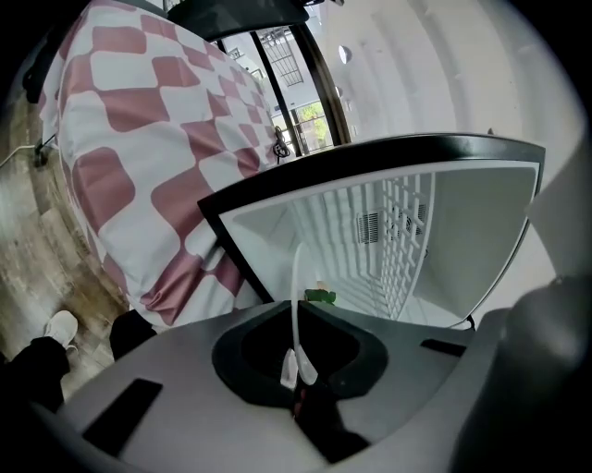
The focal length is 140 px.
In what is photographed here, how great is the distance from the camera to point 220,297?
15.9 centimetres

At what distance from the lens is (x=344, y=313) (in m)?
0.079

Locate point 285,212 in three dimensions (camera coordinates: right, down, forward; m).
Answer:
(-0.020, -0.047, 0.278)

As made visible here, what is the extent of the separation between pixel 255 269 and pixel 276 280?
0.050 m

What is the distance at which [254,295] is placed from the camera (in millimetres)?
230

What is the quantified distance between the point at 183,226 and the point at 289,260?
0.582 ft

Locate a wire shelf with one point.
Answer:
[388,230]

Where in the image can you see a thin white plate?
(297, 286)

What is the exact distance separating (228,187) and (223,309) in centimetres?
15.0

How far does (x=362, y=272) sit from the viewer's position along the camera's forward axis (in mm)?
415

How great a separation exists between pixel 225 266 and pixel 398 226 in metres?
0.281

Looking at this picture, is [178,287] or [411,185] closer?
[178,287]

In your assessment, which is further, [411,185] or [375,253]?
[375,253]

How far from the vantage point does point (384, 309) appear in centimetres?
31.2

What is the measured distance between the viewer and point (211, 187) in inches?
7.13

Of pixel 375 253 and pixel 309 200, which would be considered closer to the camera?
pixel 309 200

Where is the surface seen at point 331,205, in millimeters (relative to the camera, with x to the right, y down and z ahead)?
(84, -70, 317)

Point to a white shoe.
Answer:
[60, 326]

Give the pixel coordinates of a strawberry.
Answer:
(321, 296)

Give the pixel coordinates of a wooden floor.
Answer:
(36, 239)

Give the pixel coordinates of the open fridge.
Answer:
(480, 213)

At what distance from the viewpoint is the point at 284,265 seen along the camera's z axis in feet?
0.792

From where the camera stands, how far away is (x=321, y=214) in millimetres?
335
